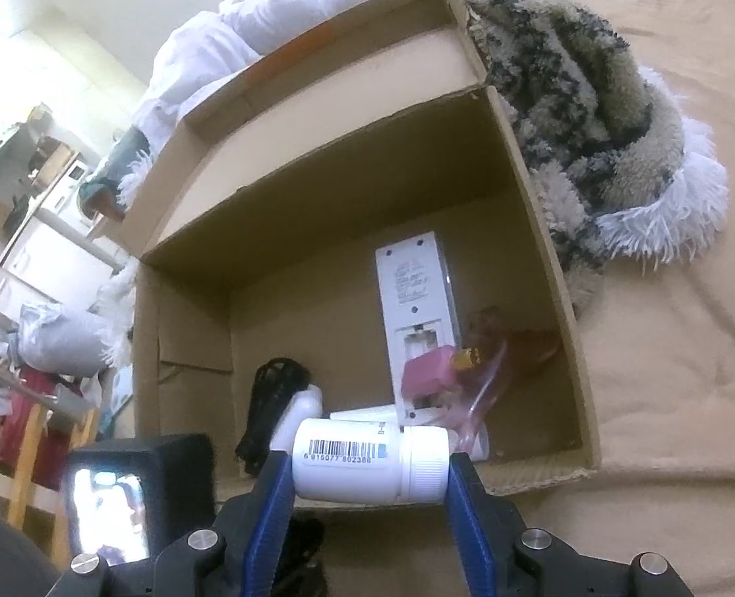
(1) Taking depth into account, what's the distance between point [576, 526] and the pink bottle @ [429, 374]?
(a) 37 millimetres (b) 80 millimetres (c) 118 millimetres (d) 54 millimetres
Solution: (c)
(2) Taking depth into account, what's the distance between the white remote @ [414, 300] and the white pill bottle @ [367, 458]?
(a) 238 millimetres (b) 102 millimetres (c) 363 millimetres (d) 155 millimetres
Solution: (d)
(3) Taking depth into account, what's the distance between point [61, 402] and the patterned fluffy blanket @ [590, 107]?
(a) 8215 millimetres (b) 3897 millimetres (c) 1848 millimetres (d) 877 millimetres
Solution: (c)
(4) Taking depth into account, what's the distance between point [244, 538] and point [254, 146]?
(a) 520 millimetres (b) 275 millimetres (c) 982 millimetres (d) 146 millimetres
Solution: (b)
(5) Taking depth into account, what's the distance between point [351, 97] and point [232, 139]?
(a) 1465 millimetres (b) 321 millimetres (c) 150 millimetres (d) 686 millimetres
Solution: (c)
